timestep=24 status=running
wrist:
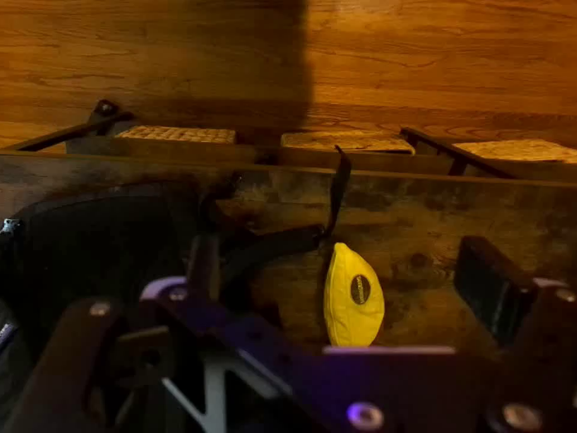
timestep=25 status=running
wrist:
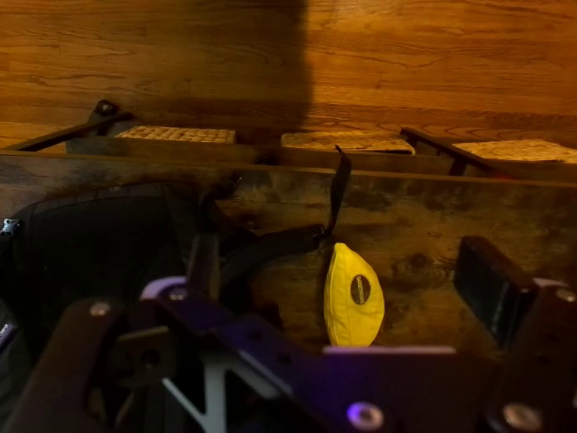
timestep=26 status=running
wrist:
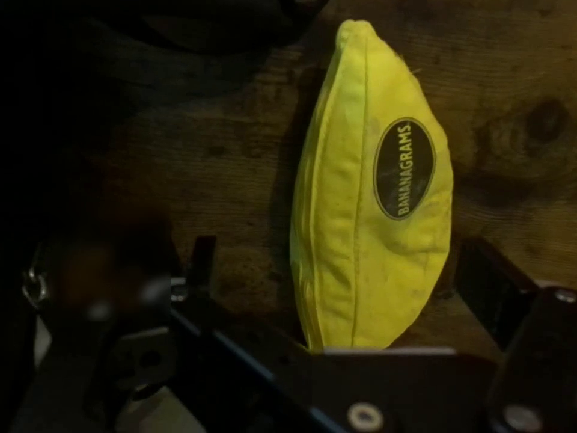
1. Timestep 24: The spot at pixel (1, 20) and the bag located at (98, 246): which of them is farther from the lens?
The spot at pixel (1, 20), I'd say.
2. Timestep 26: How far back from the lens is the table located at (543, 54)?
Close to 0.9 feet.
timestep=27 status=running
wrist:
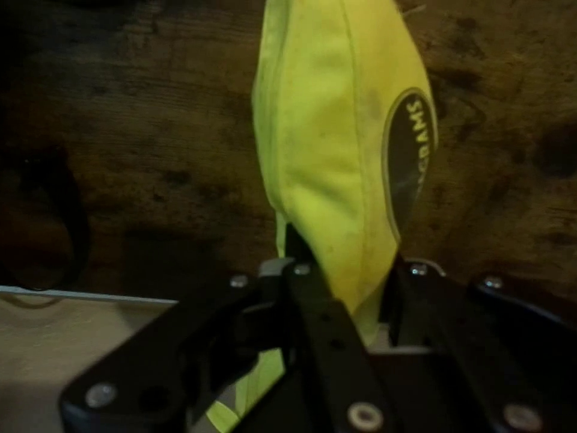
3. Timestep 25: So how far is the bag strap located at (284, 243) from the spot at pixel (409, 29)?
Roughly 3.3 feet.
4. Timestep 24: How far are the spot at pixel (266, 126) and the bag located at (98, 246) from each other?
About 3.0 feet apart.
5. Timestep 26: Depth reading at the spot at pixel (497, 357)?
Maybe 1.1 feet.
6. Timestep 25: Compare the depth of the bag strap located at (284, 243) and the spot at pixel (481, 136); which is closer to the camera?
The bag strap located at (284, 243) sits closer.
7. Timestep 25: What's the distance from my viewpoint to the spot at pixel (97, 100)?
It's about 4.4 feet away.
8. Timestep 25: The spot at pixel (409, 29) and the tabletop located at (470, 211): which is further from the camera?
It's the spot at pixel (409, 29).
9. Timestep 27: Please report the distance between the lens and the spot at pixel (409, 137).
The spot at pixel (409, 137) sits about 0.4 feet away.
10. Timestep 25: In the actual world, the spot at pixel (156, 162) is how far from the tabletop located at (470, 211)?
Somewhere around 1.6 feet.
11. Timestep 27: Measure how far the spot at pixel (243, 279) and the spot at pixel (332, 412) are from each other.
Around 0.2 feet.
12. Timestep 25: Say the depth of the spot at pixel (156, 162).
The camera is 2.1 feet from the spot at pixel (156, 162).
